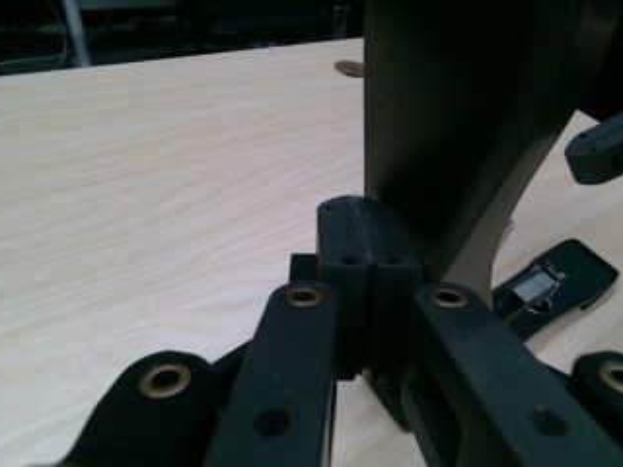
Estimate the camera's range to the spot at [267, 119]. Say it as you would aloud. Answer: forty-four centimetres
Estimate the camera's range to the spot at [345, 160]. Say it as you would aloud. Answer: forty centimetres
Estimate the camera's range to the spot at [36, 20]. Say it as you would aloud. Answer: one hundred seventy centimetres
Estimate the camera's range to the spot at [437, 405]. Say it as you would aloud. Answer: eight centimetres
Estimate the camera's range to the spot at [596, 345]. Say it as you would aloud. Answer: twenty-nine centimetres
Estimate the camera's range to the spot at [411, 100]. Say it as you would aloud. Answer: ten centimetres
